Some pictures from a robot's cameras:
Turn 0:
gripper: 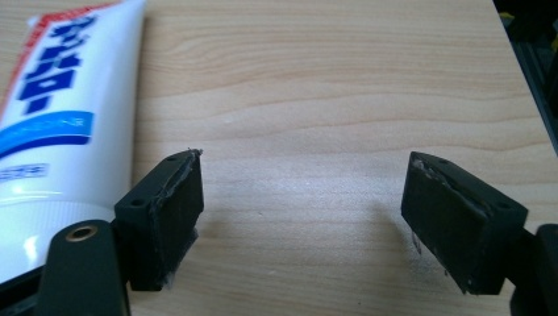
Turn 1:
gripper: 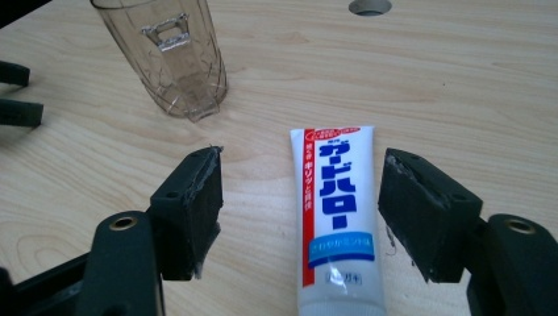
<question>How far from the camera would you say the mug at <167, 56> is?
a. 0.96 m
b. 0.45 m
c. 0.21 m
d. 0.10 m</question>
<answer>c</answer>
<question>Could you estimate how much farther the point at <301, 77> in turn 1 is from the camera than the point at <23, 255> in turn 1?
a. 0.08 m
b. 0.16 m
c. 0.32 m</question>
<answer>a</answer>
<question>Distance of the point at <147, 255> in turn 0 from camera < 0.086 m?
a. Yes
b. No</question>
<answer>a</answer>
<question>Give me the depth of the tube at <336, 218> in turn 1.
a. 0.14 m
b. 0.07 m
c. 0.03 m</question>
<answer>a</answer>
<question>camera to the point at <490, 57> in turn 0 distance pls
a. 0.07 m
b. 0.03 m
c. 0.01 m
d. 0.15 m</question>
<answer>d</answer>
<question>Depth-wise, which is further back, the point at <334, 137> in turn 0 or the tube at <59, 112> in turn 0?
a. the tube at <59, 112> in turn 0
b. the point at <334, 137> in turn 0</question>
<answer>b</answer>
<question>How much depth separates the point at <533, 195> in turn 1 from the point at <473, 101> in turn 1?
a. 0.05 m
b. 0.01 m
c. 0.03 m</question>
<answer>a</answer>
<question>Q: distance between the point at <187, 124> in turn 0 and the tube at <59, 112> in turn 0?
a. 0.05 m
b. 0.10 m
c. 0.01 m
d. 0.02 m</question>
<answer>a</answer>
